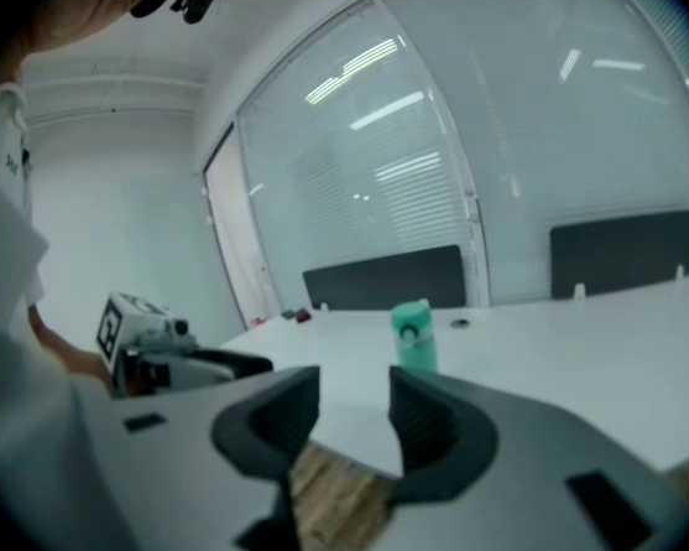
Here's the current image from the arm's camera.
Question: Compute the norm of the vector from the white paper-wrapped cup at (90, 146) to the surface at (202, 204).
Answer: I can't find the white paper-wrapped cup in this picture.

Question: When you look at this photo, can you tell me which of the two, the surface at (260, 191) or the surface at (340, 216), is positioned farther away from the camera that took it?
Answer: the surface at (260, 191)

